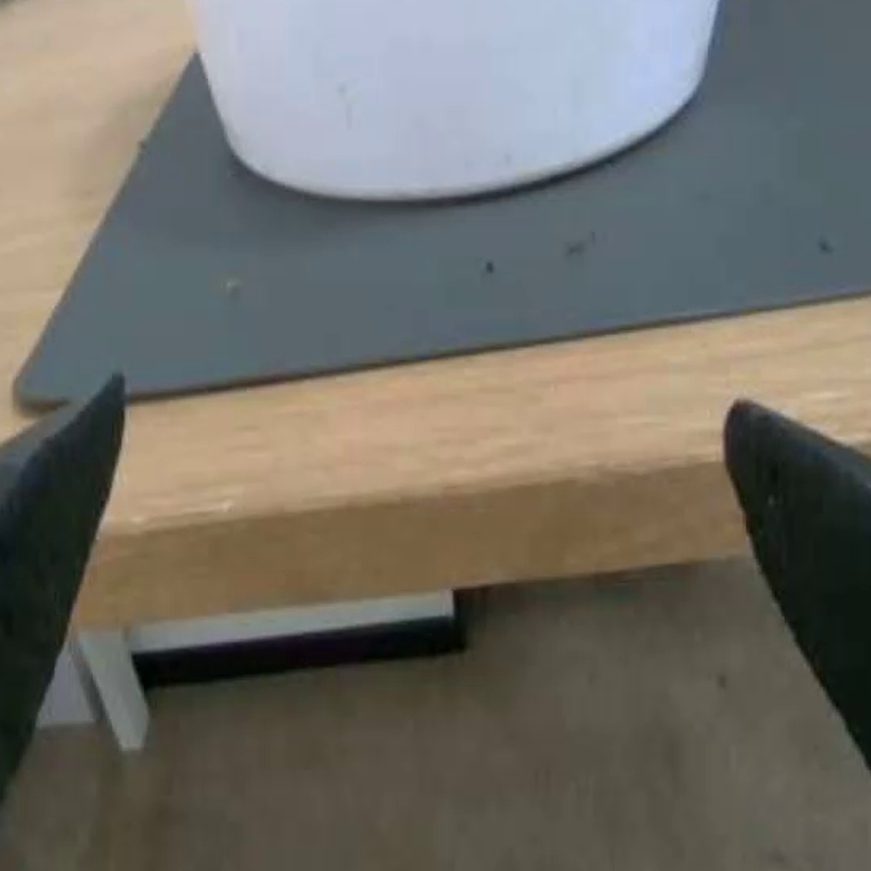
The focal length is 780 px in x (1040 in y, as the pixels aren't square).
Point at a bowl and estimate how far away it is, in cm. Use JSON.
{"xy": [444, 8], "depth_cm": 20.8}
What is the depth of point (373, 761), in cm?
101.3
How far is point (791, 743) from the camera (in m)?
0.947
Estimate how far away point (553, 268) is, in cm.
21.1
